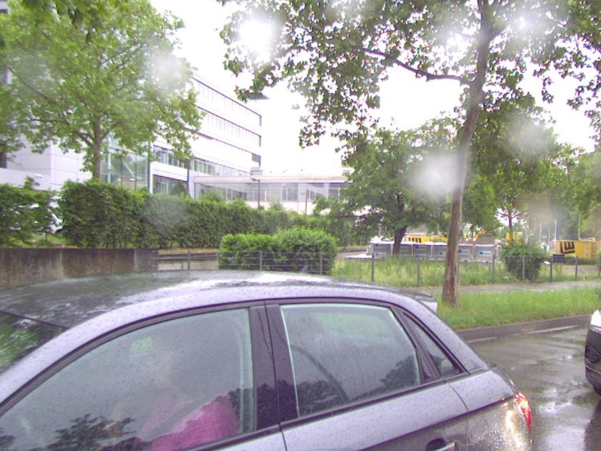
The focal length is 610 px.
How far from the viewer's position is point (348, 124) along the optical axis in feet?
48.8

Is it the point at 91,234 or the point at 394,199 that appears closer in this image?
the point at 91,234

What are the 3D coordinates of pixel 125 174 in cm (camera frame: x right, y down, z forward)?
(-1848, -519, 6622)

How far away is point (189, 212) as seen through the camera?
23544 millimetres

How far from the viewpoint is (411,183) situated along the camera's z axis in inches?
1295

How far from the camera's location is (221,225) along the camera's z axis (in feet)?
86.4

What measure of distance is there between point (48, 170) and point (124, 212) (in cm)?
3767

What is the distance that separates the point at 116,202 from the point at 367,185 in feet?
55.5

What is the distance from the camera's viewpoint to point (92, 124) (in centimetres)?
3116

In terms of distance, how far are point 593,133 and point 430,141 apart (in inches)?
424

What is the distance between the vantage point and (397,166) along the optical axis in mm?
32976

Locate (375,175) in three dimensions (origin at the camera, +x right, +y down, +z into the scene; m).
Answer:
(4.10, -2.63, 33.31)

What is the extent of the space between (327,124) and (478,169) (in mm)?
5987

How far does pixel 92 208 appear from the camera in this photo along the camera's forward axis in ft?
59.2

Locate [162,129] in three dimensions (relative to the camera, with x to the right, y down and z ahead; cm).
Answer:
(-768, -513, 3487)

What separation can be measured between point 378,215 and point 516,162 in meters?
17.8

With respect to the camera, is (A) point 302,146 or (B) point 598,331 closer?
(B) point 598,331

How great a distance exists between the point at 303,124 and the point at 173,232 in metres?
10.1

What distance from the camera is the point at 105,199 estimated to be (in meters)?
18.2

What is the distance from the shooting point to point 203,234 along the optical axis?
24.8 meters

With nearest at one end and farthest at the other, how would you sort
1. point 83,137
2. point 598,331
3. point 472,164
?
point 598,331 < point 472,164 < point 83,137

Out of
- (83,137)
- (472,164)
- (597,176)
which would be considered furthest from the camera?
(83,137)

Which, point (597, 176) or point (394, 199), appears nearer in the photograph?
point (597, 176)
